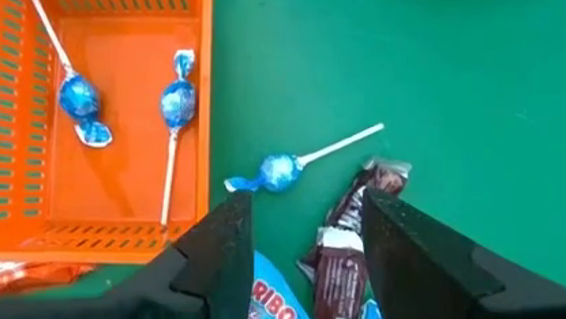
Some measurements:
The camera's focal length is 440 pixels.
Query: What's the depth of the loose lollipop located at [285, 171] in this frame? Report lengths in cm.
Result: about 24.4 cm
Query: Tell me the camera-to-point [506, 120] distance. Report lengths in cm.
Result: about 27.1 cm
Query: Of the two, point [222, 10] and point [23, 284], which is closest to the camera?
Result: point [23, 284]
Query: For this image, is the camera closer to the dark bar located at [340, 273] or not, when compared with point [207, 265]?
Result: no
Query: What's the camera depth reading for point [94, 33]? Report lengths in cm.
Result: about 25.8 cm
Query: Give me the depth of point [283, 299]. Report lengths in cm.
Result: about 24.0 cm
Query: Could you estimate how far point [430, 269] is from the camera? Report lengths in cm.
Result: about 7.3 cm
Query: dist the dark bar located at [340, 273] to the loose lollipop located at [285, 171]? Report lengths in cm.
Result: about 6.1 cm
